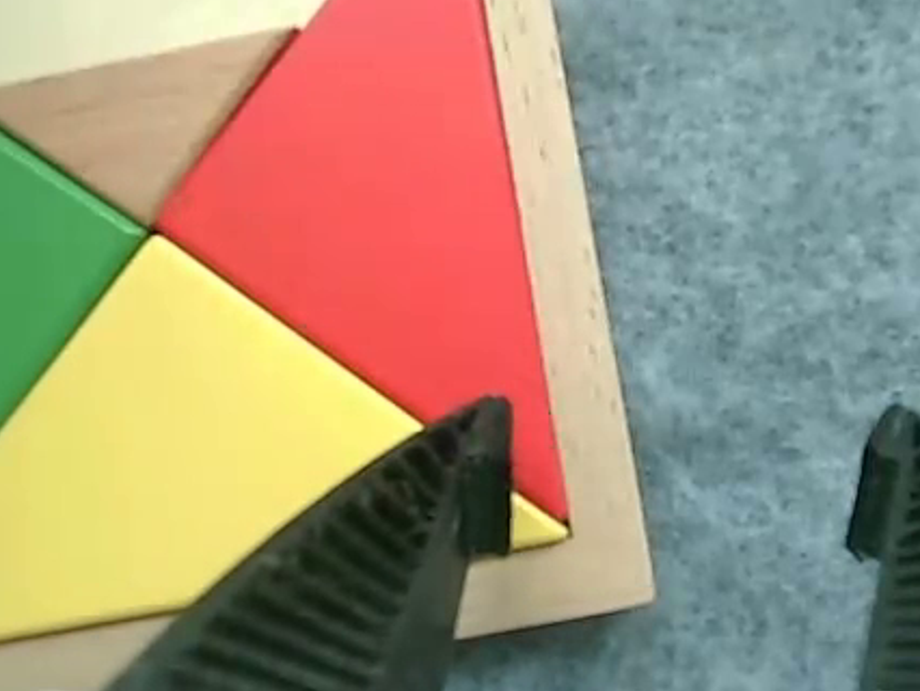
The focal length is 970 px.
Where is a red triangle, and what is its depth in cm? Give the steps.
Location: (348, 199)
Edge pixels: (173, 239), (512, 182)
Apparent size = √((512 - 173)² + (239 - 182)²) = 344 px
True size ≈ 4.7 cm
Depth = focal length × true size / apparent size = 970 × 4.7 / 344 = 13.3 cm
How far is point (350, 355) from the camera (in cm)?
13.1
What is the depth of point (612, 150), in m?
0.145
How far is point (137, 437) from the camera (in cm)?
12.9
